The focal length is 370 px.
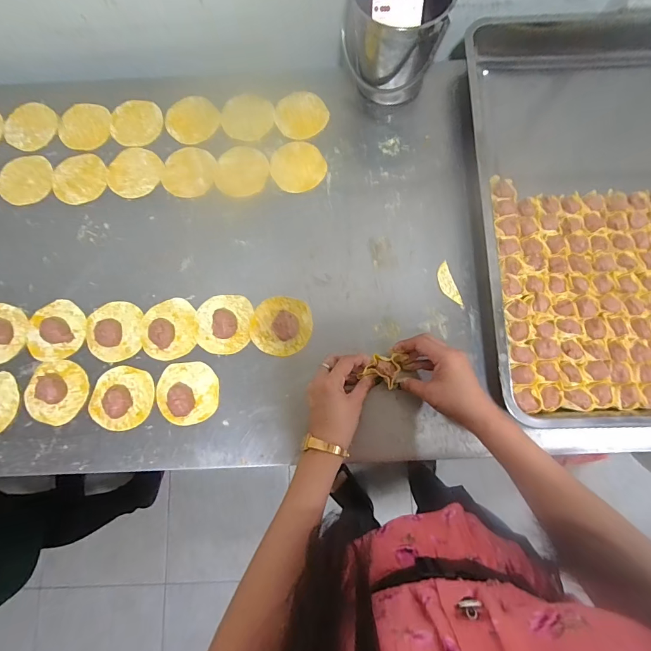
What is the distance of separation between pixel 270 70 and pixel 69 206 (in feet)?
1.27

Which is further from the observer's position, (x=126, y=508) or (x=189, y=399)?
(x=126, y=508)

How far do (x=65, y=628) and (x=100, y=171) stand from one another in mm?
1340

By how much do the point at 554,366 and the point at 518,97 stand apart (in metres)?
0.49

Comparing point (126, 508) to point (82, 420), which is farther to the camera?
point (126, 508)

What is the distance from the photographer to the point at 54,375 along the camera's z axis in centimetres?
48.5

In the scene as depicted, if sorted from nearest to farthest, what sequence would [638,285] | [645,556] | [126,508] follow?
[645,556]
[638,285]
[126,508]

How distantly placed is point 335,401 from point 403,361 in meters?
0.11

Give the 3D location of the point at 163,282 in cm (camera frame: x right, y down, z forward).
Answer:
(-22.9, -6.1, 52.2)

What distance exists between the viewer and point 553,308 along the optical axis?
47.1 cm

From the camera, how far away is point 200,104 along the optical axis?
57.4 centimetres

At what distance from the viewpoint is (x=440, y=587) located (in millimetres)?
251

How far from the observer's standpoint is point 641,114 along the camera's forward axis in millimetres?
603

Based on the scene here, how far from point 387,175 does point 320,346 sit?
27.6 cm

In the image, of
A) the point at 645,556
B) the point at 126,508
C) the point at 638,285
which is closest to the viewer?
the point at 645,556

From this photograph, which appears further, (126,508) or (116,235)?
(126,508)

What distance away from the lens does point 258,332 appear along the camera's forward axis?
1.644 feet

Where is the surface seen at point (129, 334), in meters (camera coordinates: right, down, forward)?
(-0.270, 0.013, 0.508)

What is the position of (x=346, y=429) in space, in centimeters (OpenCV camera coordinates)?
(2.4, 11.9, 42.1)

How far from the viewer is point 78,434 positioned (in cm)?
48.1

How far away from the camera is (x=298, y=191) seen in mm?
543

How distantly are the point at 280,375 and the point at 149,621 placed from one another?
3.712 feet

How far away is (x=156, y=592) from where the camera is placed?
1.12 meters
